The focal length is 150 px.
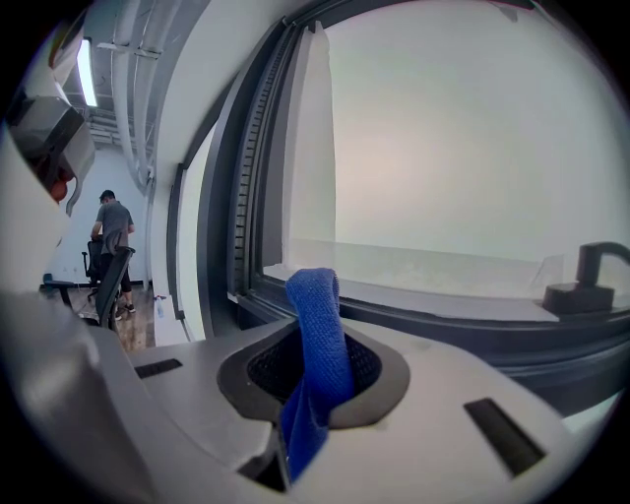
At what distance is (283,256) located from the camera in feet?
0.76

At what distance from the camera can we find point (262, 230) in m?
0.20

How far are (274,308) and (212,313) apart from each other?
120 mm

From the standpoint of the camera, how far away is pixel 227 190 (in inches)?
7.56

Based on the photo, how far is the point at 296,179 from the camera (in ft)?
0.75

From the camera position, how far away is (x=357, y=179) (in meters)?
0.17

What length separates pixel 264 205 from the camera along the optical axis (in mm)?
200

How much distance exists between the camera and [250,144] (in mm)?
183

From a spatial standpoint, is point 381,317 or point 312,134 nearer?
point 381,317

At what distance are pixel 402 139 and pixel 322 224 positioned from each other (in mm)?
149

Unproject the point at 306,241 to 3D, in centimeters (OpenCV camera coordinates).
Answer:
(-1.6, -0.9, 21.7)

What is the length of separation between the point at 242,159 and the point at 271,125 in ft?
0.26

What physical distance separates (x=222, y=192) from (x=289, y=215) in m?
0.11

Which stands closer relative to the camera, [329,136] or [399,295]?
[399,295]

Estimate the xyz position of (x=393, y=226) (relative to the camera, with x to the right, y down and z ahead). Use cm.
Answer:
(8.3, -2.3, 15.1)

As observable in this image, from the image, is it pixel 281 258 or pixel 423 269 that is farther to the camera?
pixel 281 258

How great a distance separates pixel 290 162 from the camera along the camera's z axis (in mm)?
231
